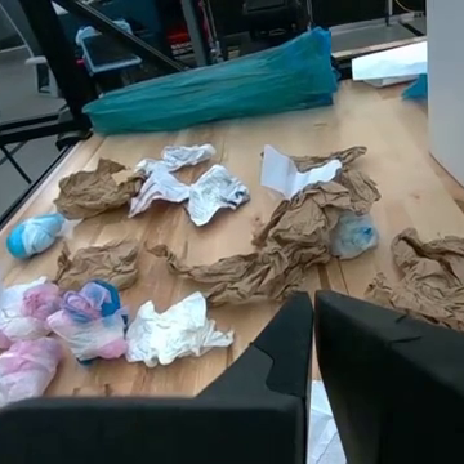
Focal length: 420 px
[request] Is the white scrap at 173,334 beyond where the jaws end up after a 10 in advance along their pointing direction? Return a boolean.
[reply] False
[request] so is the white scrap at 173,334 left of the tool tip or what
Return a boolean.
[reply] True
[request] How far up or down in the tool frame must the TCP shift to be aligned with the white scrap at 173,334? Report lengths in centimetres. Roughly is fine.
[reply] 11 cm down
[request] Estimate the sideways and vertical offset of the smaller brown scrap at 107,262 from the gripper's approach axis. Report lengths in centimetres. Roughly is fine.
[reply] 16 cm to the left, 10 cm down
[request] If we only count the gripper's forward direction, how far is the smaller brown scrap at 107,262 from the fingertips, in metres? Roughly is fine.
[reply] 0.25 m
